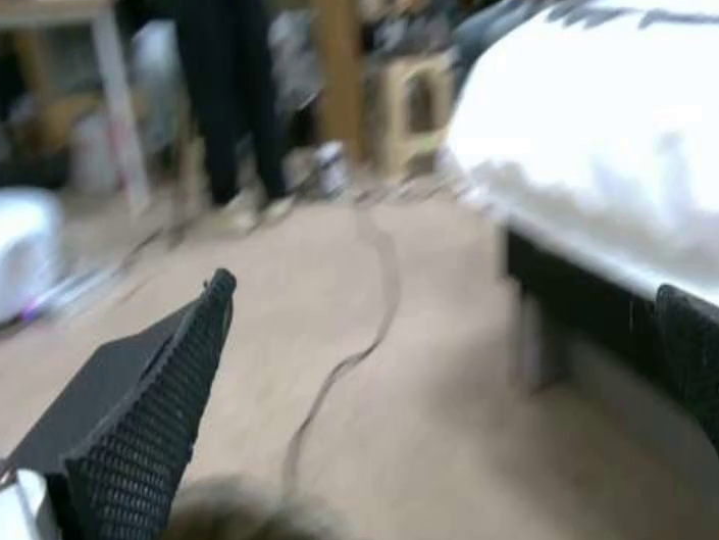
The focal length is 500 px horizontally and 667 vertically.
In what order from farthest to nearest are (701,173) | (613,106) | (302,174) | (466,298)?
(302,174) > (466,298) > (613,106) > (701,173)

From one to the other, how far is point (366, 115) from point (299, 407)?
1.88m

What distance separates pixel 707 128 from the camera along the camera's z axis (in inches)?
19.24

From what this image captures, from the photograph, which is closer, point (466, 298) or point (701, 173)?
point (701, 173)

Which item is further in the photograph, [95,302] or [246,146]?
[246,146]

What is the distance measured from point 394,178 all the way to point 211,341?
7.960 feet

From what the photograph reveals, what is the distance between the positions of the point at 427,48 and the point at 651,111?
1.98 m

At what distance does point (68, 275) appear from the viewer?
197.8 cm

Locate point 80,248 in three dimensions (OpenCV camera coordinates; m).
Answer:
(-1.159, -0.062, 2.231)

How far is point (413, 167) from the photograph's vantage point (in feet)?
8.37

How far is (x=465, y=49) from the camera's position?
282.5 cm

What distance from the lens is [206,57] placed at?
1.94m

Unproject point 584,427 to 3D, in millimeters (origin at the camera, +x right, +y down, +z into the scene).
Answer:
(444, 231, 934)

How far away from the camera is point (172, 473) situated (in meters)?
0.10

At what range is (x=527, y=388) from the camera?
1062 millimetres

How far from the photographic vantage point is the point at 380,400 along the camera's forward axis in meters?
1.12

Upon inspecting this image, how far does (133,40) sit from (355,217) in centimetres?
133.1

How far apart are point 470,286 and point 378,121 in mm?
1308

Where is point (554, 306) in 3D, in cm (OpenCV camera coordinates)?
(36.4, 5.2, 90.1)

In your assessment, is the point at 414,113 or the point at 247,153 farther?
the point at 414,113

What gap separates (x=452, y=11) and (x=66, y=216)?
2.14 meters

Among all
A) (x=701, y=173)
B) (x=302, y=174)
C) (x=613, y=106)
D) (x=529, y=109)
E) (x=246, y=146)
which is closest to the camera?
(x=701, y=173)

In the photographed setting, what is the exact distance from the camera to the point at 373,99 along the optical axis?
2724 mm
